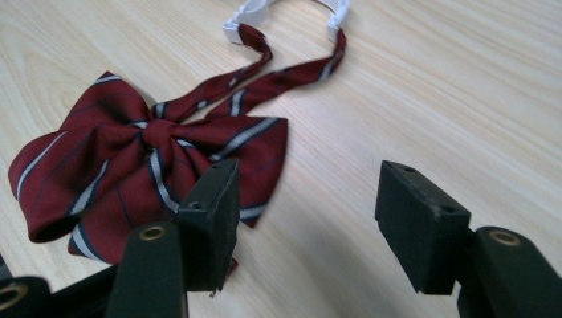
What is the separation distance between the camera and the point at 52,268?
14.1 centimetres

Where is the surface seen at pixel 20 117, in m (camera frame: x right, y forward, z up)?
(-0.162, 0.178, 0.026)

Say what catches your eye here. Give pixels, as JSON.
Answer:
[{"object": "bow tie", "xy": [143, 166]}]

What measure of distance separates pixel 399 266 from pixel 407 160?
0.168 feet

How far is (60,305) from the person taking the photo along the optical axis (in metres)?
0.057

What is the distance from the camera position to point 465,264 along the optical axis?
0.216 feet

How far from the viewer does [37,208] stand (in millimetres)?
130

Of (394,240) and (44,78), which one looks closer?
(394,240)

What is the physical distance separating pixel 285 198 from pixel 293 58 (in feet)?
0.285

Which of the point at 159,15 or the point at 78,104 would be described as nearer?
the point at 78,104

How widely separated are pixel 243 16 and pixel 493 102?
0.152 metres

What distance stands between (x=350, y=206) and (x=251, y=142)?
5.8 cm

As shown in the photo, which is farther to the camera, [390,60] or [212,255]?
[390,60]

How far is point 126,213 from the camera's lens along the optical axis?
0.130m

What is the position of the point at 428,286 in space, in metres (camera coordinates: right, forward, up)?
(0.037, 0.071, -0.032)

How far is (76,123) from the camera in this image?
16.0 centimetres

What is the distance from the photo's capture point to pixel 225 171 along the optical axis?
0.293 ft

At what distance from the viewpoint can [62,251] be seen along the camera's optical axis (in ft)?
0.471
